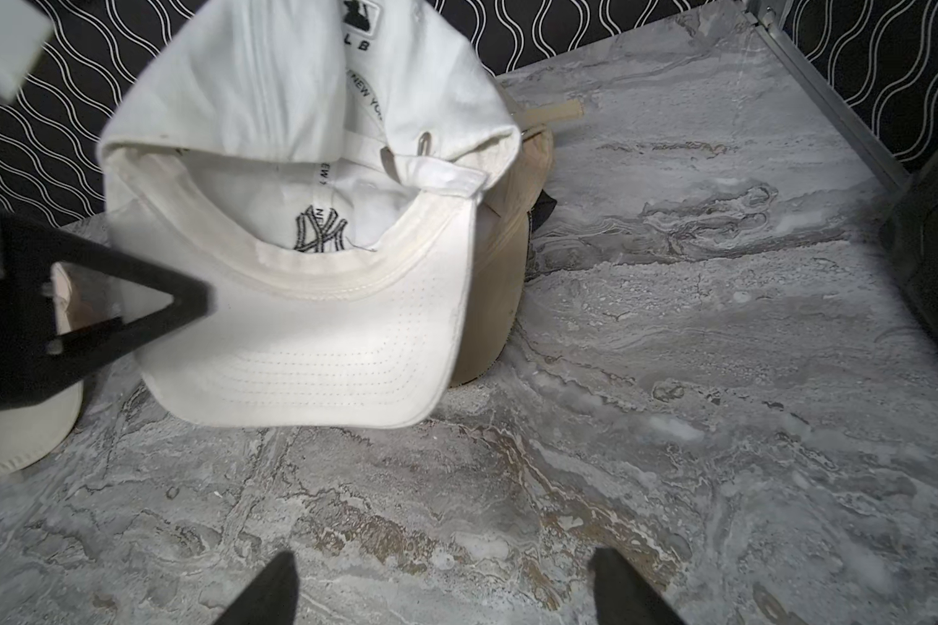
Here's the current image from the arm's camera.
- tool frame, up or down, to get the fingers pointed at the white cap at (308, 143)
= up
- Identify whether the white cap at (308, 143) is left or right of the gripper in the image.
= left
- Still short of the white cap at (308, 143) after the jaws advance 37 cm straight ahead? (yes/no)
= no
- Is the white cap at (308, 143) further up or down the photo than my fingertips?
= up
